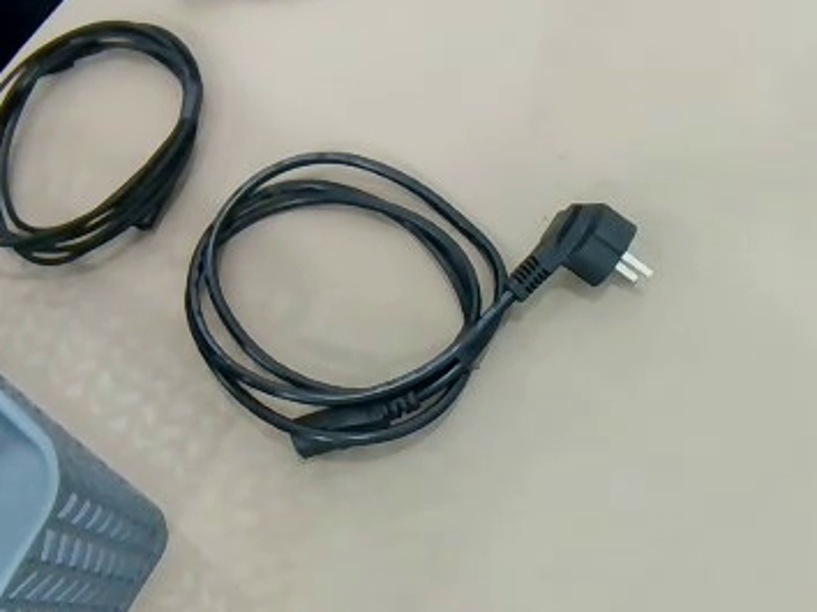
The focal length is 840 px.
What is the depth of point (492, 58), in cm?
45.3
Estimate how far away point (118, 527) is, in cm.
32.7
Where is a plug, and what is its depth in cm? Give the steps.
Pixel: (587, 239)
Opposite edges: (570, 209), (580, 278)
Apparent span = sqrt((580 - 570)**2 + (278 - 209)**2) = 70 px
Real span ~ 3.4 cm
Distance = focal length * real span / apparent span = 840 * 3.4 / 70 = 40.8 cm
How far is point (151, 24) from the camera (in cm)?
46.8
